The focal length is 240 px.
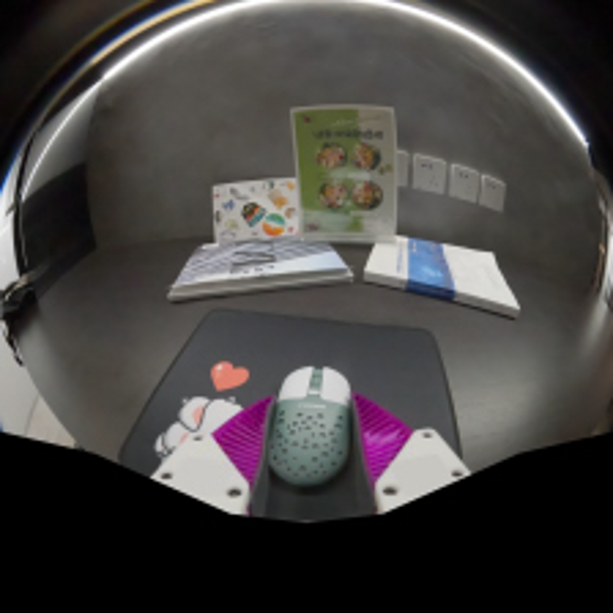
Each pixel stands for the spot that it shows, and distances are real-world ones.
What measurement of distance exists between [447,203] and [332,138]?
325 mm

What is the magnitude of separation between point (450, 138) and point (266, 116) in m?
0.450

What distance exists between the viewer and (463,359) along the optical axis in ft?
0.779

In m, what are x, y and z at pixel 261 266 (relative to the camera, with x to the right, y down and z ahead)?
(-0.078, -0.067, 0.403)

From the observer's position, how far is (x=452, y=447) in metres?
0.147

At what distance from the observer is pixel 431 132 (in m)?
0.394

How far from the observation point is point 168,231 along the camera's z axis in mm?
618

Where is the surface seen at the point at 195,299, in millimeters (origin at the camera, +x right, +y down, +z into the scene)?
(-173, -10, 346)

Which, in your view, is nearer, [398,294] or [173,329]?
[173,329]

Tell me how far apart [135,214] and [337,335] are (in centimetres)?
75.4

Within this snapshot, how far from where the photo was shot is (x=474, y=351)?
0.813ft

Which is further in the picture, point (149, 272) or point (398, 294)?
point (149, 272)

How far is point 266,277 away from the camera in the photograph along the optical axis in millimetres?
362

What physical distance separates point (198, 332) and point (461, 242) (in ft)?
2.088

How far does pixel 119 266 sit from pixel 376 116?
70.8cm

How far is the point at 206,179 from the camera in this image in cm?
52.9

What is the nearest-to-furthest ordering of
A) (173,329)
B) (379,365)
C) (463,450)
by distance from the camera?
(463,450), (379,365), (173,329)

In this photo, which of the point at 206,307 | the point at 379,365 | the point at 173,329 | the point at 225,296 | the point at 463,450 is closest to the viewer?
the point at 463,450

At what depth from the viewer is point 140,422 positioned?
0.163 meters

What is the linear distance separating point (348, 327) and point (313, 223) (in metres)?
0.299

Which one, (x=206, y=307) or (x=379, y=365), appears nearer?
(x=379, y=365)

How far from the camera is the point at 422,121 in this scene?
38.3 centimetres

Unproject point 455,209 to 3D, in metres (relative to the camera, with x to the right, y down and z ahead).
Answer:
(0.378, -0.245, 0.486)
